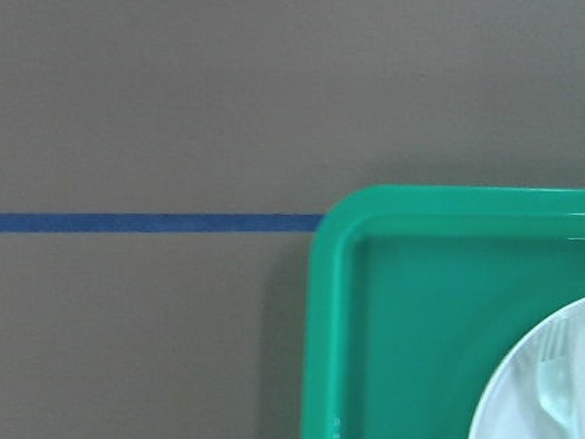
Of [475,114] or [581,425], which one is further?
[475,114]

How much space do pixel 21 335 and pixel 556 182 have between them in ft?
1.007

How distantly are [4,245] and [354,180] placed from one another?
0.630 ft

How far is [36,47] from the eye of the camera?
346mm

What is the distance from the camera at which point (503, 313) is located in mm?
344

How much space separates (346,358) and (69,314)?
150mm

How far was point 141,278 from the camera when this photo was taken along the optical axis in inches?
13.63

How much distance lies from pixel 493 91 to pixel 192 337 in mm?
218

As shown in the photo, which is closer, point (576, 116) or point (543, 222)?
point (543, 222)

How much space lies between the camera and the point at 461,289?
0.343 metres

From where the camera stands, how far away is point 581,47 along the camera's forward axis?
14.46 inches

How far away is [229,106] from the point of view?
352 millimetres

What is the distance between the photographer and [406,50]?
0.360 m

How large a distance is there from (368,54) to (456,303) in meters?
0.146

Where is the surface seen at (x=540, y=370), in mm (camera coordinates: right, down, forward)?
(126, 77, 325)

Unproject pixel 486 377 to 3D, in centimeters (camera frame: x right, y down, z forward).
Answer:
(10.4, 8.5, 34.2)

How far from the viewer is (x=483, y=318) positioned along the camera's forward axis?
34.4cm

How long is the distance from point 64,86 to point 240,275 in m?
0.140

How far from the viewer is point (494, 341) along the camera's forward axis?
1.126ft

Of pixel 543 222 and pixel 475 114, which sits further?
pixel 475 114

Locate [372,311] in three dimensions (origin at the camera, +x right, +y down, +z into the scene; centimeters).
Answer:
(4.2, 4.9, 33.9)
